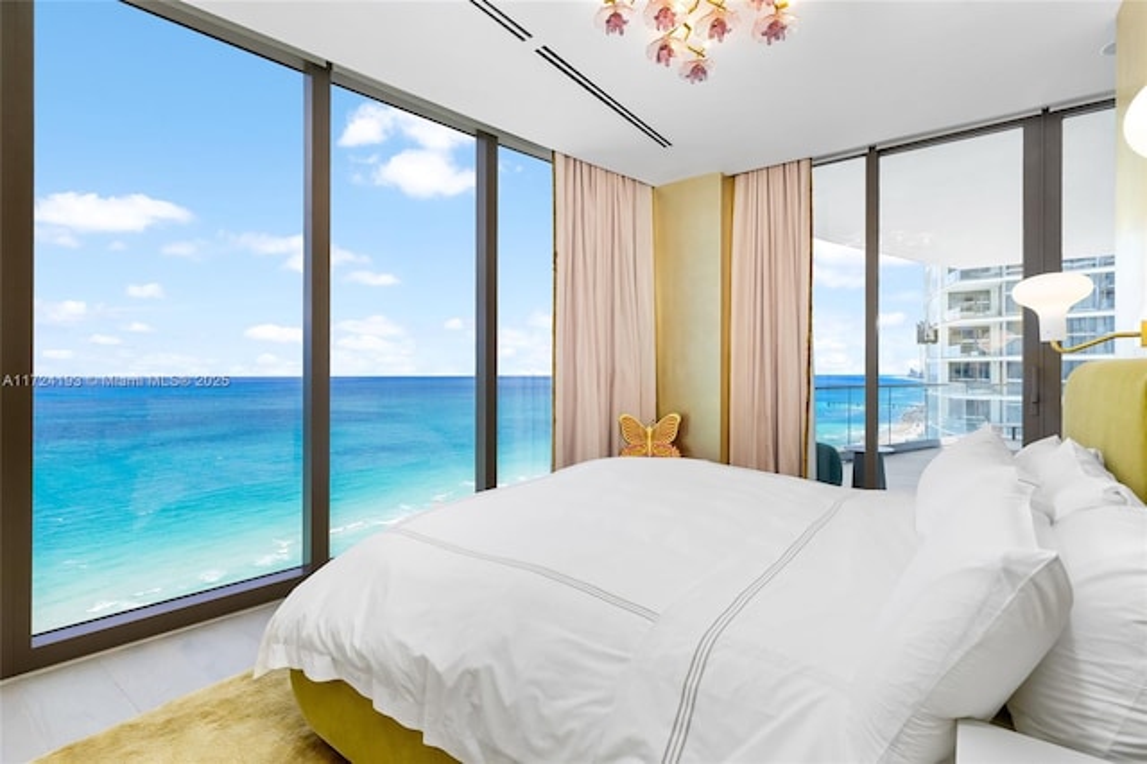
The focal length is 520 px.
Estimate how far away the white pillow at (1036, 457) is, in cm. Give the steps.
Opposite edges: (1056, 435), (1031, 481)
True size ≈ 16.3 cm
Size in the image = √((1056 - 1031)² + (481 - 435)²) = 52 px
Distance = focal length × true size / size in the image = 520 × 16.3 / 52 = 163.0 cm
